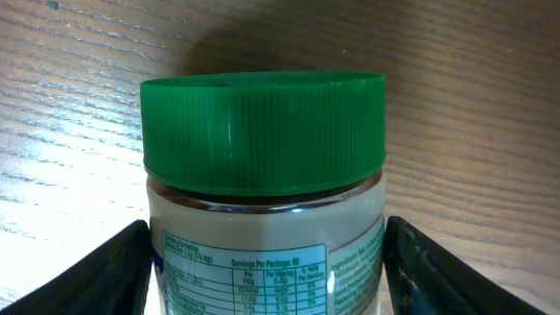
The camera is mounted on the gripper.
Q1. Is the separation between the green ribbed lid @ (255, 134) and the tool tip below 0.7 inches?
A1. no

